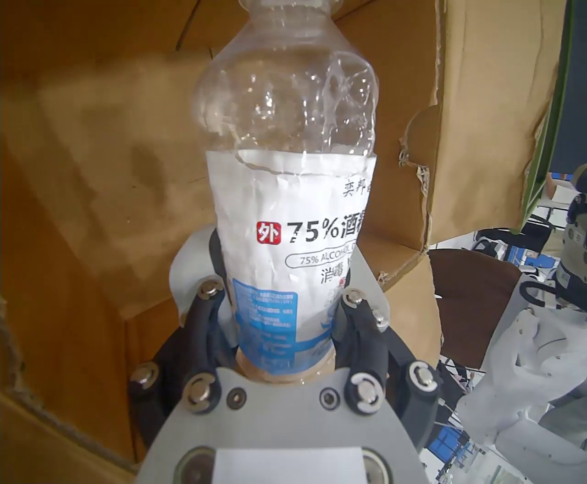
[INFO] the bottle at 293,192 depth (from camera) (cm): 6.5
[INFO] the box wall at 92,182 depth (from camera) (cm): 17.8
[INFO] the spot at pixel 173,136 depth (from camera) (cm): 20.4
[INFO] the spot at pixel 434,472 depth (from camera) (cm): 262.4
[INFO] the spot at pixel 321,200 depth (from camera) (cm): 6.8
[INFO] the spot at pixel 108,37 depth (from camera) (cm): 13.0
